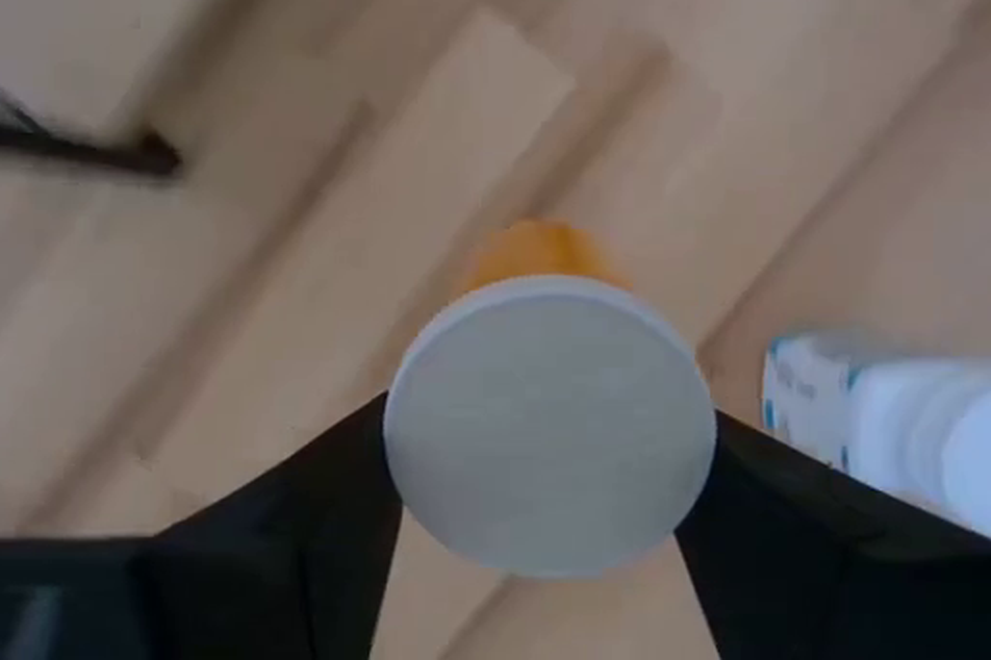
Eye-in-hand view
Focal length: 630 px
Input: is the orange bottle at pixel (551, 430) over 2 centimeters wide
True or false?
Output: true
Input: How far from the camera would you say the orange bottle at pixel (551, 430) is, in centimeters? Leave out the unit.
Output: 8.3
